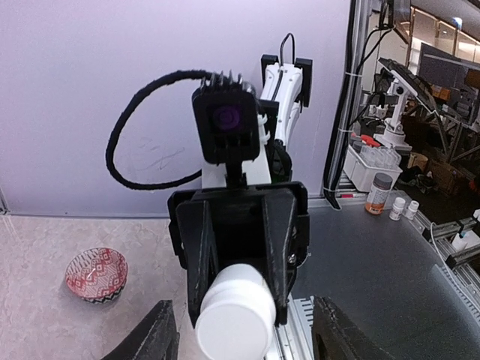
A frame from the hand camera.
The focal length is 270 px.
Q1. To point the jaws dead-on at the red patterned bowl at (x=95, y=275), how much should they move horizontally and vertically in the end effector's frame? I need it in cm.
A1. 27.3 centimetres to the left, 26.0 centimetres down.

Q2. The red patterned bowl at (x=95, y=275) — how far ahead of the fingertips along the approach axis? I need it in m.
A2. Around 0.242 metres.

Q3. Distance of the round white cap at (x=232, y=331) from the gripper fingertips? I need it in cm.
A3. Around 1.3 centimetres.

